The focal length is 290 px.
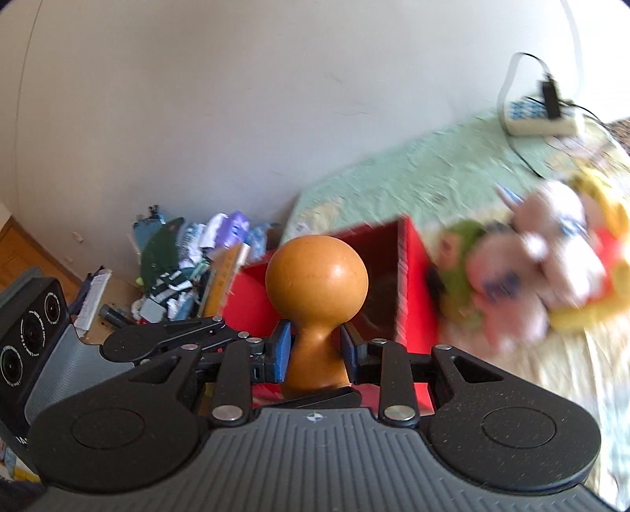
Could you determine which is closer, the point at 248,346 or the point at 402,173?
the point at 248,346

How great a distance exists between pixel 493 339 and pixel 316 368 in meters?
0.175

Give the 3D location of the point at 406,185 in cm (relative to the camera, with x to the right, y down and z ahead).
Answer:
(16.5, -12.7, 50.1)

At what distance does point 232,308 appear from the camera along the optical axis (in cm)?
42.1

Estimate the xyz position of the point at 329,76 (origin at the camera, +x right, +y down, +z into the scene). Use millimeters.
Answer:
(29, -358, 506)

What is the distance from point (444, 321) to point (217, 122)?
0.651m

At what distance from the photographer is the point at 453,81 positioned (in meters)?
0.448

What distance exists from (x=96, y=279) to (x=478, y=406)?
1.433 m

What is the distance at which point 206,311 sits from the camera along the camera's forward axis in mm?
623

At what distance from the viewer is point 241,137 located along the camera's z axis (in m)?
0.665

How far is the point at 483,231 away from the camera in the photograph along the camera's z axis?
0.867 feet

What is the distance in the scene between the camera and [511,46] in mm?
344

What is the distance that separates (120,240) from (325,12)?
1.296 meters

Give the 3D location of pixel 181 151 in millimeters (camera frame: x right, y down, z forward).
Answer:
(-374, -295, 725)

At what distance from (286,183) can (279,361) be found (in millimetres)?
698

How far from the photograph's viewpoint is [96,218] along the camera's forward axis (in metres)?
1.099

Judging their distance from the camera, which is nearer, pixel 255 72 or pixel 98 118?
pixel 255 72

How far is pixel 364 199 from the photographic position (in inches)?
21.96

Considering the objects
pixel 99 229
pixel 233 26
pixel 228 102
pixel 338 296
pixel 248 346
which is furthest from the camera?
pixel 99 229

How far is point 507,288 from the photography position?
206 millimetres

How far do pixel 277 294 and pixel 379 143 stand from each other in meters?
0.568

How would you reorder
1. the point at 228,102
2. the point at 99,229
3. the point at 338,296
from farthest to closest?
the point at 99,229
the point at 228,102
the point at 338,296

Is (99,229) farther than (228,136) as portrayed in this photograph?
Yes
